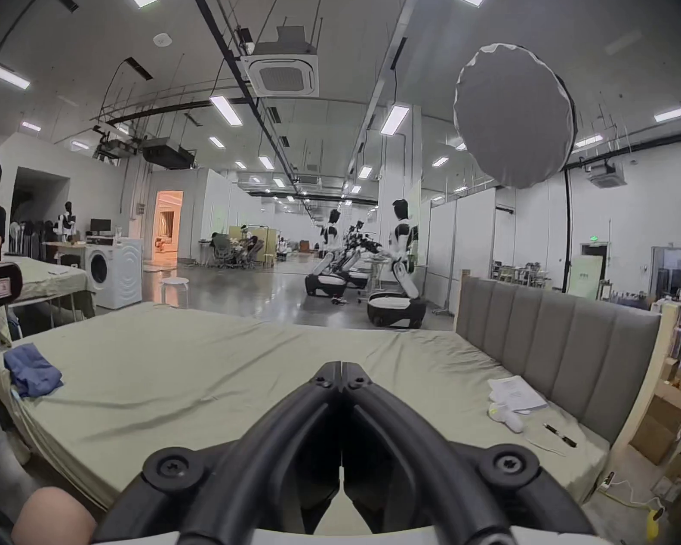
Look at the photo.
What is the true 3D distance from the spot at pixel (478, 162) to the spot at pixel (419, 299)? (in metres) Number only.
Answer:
1.9
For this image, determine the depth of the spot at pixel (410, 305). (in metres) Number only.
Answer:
2.8
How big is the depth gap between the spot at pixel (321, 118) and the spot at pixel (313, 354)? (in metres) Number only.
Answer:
6.1
